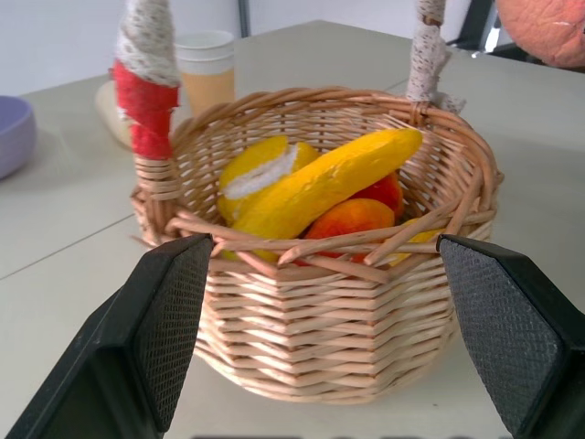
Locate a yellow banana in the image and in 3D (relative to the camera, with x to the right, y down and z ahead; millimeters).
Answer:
[329, 178], at (24, -26, 226)

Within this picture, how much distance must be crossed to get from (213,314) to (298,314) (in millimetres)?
40

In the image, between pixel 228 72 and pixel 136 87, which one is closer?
pixel 136 87

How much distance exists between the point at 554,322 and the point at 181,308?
0.071 metres

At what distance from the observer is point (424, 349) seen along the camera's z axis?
178 millimetres

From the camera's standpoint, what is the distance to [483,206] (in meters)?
0.159

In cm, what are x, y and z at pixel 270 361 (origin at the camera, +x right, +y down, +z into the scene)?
(-1.0, 6.6, 16.9)

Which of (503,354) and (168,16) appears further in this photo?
(168,16)

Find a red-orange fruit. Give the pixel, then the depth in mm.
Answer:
(356, 219), 223 mm

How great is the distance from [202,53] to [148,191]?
29.7 cm

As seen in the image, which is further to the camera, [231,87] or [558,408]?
[231,87]

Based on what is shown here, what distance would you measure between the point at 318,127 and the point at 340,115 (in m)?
0.020

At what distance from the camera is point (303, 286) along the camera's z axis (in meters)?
0.140

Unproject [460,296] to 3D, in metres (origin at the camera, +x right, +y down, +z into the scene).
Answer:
(0.043, 0.020, 0.092)

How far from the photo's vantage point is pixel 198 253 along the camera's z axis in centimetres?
9.3

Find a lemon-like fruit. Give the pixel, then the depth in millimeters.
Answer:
[251,168], 264 millimeters

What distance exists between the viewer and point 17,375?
207 mm

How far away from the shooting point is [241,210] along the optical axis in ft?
0.812

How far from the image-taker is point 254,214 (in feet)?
0.716

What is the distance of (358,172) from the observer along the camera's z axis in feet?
0.756
